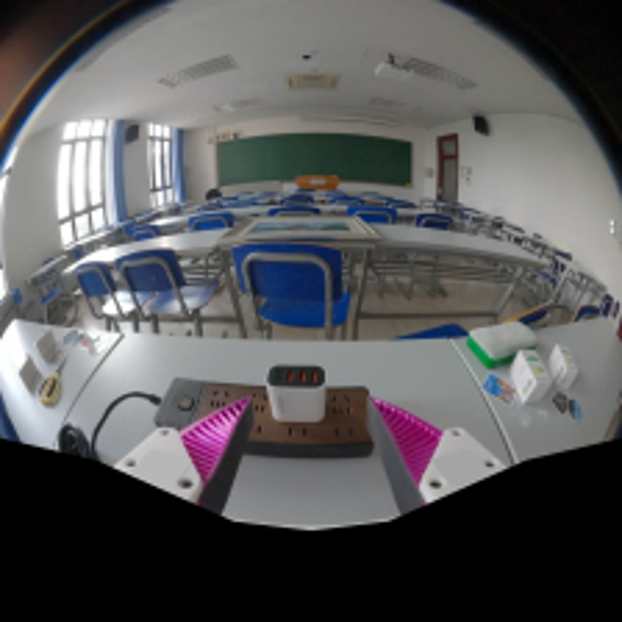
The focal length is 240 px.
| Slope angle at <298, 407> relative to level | 89° |
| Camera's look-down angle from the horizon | 31° |
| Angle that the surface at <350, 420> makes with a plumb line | 89° |
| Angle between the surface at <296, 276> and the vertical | 8° |
